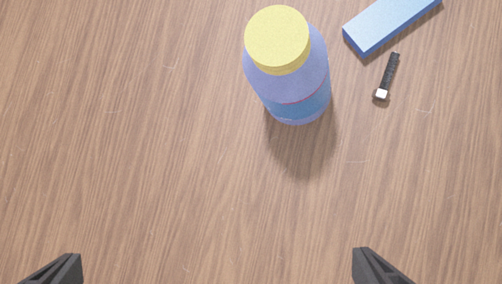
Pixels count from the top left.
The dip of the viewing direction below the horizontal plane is 74 degrees.
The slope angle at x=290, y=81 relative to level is 63 degrees.
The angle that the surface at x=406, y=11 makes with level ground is 0 degrees.
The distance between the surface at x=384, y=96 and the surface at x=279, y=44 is 9.7 cm.
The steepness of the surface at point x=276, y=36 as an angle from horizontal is 0 degrees.
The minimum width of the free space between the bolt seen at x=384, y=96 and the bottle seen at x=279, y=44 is 2.5 cm.
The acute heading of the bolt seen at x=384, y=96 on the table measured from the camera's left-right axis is 69 degrees.
